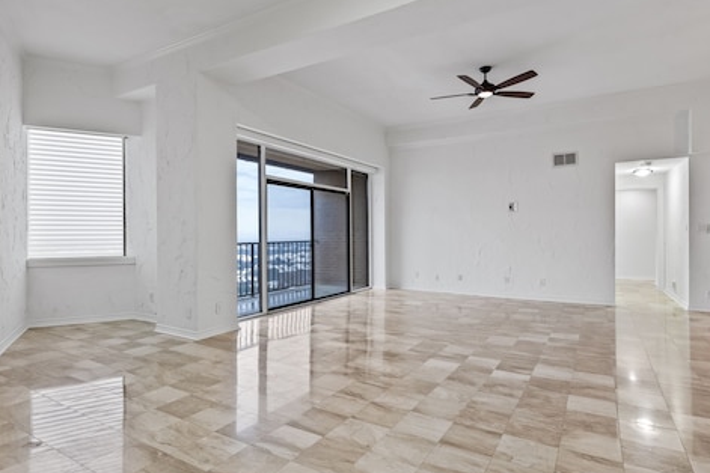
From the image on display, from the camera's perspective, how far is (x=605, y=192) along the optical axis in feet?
22.2

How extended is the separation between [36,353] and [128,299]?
5.31 ft

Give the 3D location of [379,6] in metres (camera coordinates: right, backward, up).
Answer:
(0.19, -3.33, 1.81)

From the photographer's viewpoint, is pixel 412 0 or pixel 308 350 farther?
pixel 308 350

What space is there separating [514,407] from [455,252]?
5.40m

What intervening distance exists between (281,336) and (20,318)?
2972 millimetres

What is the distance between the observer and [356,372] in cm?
351

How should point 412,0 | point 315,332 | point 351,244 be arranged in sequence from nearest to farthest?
1. point 412,0
2. point 315,332
3. point 351,244

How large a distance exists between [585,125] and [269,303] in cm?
576

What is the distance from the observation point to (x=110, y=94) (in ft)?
17.7

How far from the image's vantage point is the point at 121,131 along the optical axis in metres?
5.48

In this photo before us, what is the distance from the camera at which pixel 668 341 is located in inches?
179

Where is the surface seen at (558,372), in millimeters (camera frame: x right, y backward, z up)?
(1688, -3527, -1135)

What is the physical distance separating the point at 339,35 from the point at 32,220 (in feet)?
13.9

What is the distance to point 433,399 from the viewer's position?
116 inches

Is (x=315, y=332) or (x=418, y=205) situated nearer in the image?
(x=315, y=332)

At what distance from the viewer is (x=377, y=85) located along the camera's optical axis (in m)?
6.04

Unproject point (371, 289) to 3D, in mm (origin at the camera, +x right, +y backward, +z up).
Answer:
(326, -8515, -1080)

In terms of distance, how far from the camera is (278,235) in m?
6.24

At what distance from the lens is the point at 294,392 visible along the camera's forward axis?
3.10m

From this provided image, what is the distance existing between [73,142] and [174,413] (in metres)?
4.17

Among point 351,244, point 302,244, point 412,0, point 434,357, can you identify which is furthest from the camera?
point 351,244

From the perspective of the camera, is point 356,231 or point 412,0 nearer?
point 412,0
